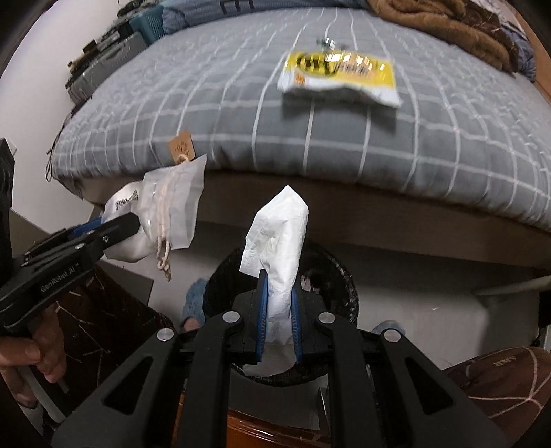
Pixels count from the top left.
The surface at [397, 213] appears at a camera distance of 24.6 centimeters.
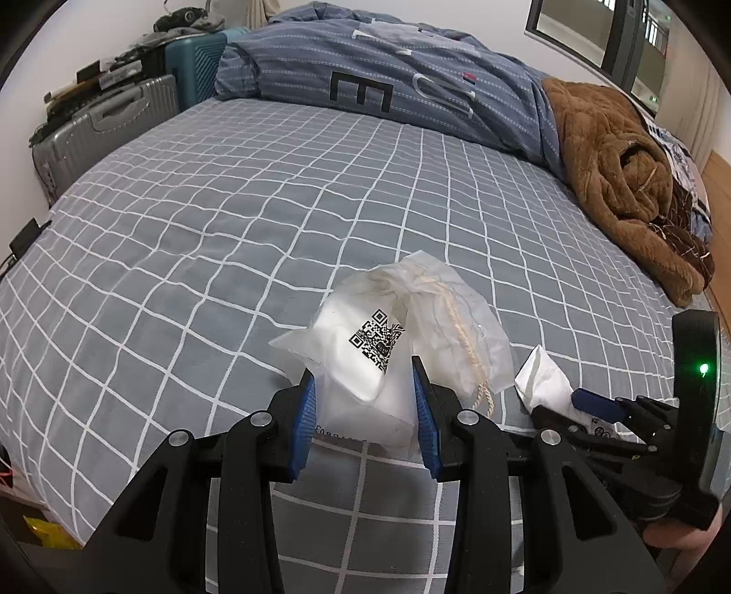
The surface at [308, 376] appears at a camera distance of 10.1 centimeters.
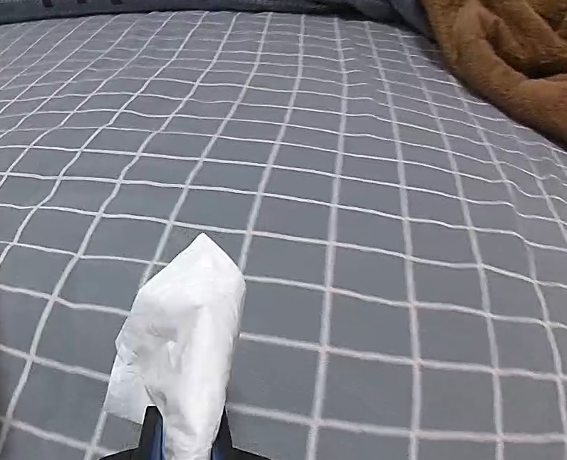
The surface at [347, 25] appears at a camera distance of 62.5 centimeters.
